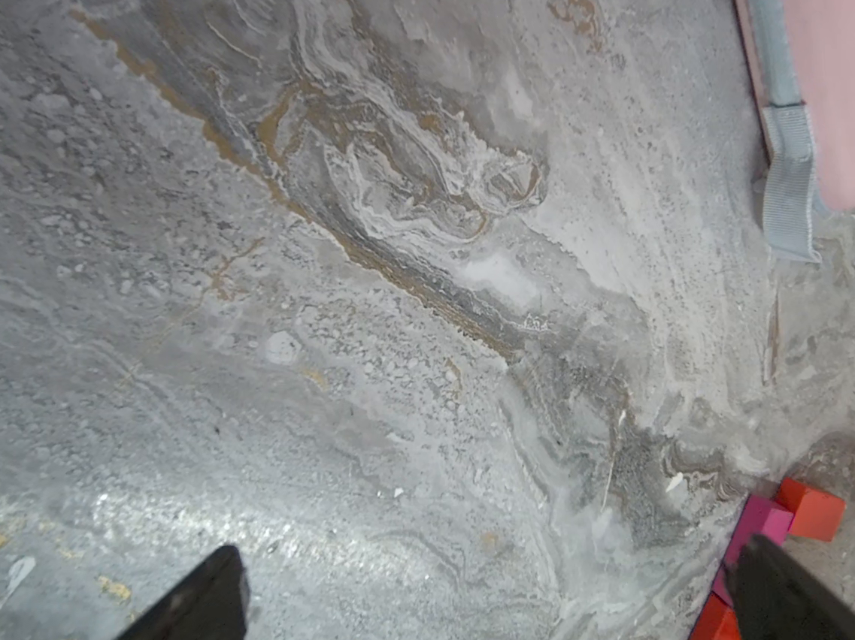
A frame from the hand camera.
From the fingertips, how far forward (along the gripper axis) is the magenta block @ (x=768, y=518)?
approx. 5.6 inches

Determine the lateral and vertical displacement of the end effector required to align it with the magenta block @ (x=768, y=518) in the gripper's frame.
6.4 inches right, then 6.5 inches down

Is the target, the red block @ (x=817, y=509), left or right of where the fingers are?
right

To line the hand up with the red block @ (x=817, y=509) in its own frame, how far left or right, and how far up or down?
8.2 inches right, then 7.3 inches down

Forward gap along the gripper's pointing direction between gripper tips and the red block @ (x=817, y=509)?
approx. 6.4 inches

